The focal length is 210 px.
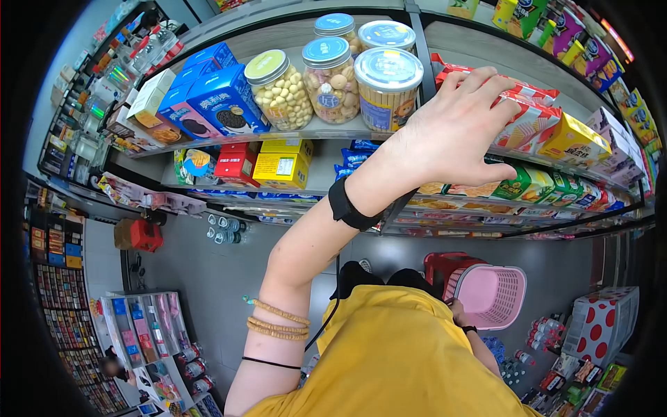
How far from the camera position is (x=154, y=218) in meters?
1.536

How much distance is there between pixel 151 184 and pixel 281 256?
2.780 ft

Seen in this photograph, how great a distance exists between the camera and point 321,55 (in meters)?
0.215

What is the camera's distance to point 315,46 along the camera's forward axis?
0.722 feet

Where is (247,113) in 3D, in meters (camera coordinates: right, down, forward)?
(-0.156, -0.143, 0.291)

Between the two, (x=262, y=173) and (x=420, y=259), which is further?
(x=420, y=259)

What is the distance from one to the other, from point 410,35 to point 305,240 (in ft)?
1.105

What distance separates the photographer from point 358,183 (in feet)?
0.693

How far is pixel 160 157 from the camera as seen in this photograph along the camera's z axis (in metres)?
0.614

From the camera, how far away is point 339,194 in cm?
22.4

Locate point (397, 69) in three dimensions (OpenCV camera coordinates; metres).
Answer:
(0.063, -0.167, 0.221)

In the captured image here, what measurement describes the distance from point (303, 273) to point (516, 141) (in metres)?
0.402

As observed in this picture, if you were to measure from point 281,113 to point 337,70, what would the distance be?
102mm

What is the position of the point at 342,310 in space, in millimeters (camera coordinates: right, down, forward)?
(-10, 277, 510)

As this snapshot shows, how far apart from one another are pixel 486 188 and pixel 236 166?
1.904ft

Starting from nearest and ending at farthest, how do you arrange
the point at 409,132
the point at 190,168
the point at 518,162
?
1. the point at 409,132
2. the point at 518,162
3. the point at 190,168

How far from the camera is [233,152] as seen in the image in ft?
1.532

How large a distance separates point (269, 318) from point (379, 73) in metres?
0.347

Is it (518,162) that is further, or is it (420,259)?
(420,259)

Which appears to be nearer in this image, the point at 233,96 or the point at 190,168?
the point at 233,96

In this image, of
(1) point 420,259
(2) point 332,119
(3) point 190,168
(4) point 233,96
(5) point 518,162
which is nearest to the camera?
(4) point 233,96

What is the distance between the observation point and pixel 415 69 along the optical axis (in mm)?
220

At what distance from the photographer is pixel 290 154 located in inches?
18.33
